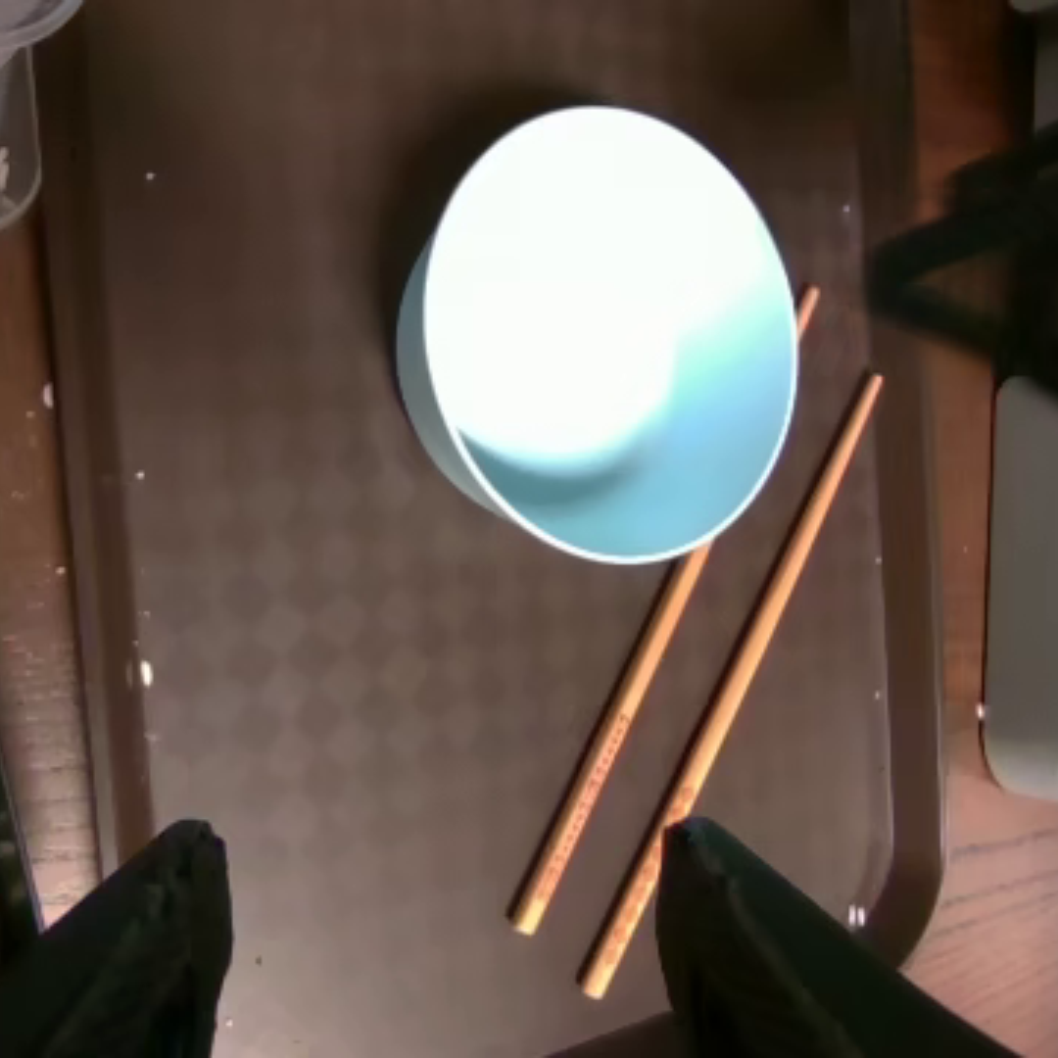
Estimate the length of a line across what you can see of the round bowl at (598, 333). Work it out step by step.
Physical size ≈ 11.8 cm
Edge pixels: (510, 519), (710, 153)
Size in pixels = √((710 − 510)² + (519 − 153)²) = 417 px
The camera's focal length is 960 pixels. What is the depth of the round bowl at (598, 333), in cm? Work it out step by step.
Distance from the camera = focal length × physical size ÷ size in pixels = 960 × 11.8 ÷ 417 = 27.2 cm
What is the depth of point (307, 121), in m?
0.26
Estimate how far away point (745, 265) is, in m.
0.28
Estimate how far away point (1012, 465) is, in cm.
38.0
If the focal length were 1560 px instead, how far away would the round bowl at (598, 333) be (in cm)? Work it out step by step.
Distance from the camera = focal length × physical size ÷ size in pixels = 1560 × 11.8 ÷ 417 = 44.1 cm
